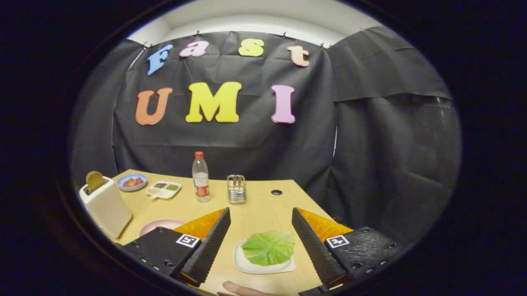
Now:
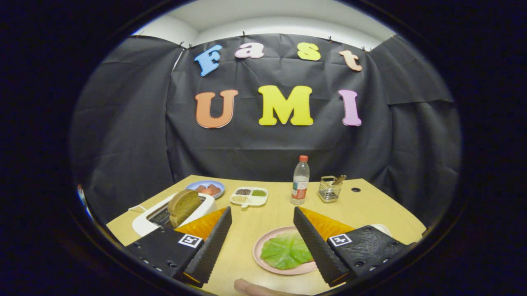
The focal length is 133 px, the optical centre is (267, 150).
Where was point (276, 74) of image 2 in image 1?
[209, 71]
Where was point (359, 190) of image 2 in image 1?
[280, 192]
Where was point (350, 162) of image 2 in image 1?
[284, 162]
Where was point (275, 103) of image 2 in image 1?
[202, 100]
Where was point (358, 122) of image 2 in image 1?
[291, 119]
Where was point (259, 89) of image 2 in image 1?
[190, 87]
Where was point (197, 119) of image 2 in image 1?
[136, 116]
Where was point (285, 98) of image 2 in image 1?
[213, 94]
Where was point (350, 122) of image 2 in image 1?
[281, 119]
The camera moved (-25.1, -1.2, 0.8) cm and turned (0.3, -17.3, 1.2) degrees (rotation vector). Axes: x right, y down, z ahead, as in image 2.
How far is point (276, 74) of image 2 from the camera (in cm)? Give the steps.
In image 1: (209, 71)
Lens distortion: too large to triangulate
Depth ≈ 78.3 cm
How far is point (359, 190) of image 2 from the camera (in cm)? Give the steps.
In image 1: (280, 192)
Lens distortion: too large to triangulate
Depth ≈ 56.6 cm
